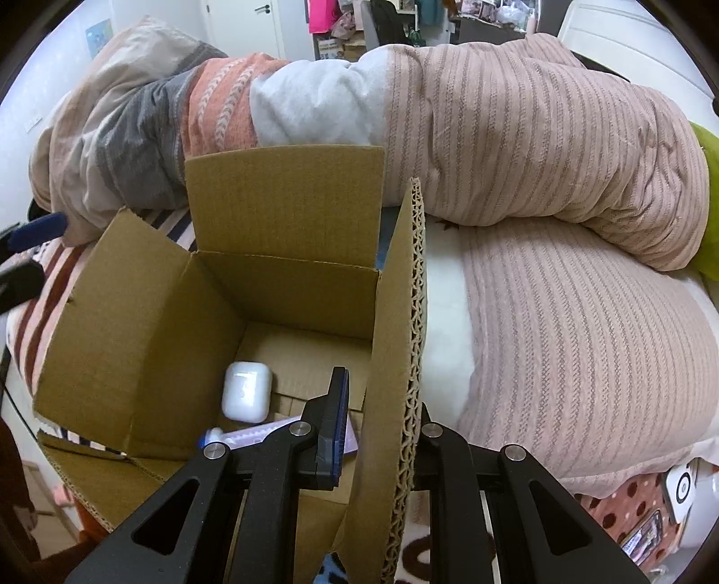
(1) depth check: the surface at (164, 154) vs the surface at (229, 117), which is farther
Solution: the surface at (164, 154)
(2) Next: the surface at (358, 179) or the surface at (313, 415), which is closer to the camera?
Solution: the surface at (313, 415)
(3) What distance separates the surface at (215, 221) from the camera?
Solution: 15.9cm
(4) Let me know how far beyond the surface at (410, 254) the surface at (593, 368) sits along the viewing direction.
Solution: 5.1cm
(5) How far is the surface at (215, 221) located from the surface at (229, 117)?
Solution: 17.6cm
